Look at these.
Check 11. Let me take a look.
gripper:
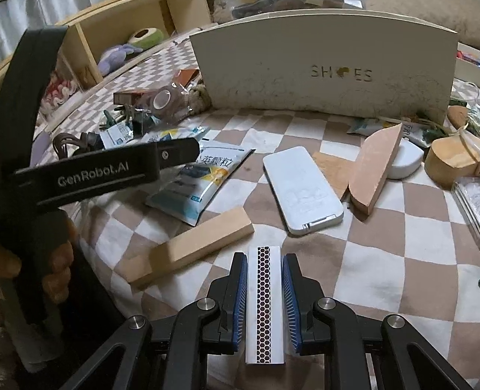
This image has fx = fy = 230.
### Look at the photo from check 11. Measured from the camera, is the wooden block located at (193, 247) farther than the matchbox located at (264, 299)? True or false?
true

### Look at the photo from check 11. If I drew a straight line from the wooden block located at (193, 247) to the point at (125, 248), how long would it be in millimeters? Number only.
69

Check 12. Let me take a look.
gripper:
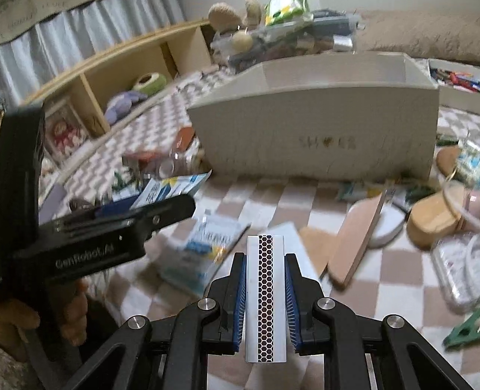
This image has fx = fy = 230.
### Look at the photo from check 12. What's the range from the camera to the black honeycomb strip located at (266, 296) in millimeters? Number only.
98

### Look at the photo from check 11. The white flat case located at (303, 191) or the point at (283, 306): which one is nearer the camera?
point at (283, 306)

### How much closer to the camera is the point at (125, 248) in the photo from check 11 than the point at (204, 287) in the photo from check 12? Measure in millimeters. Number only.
27

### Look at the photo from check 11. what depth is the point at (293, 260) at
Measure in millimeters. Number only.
108

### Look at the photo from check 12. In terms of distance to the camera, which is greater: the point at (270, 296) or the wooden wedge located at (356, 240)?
wooden wedge located at (356, 240)

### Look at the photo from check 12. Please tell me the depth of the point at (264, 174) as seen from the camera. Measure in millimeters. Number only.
308

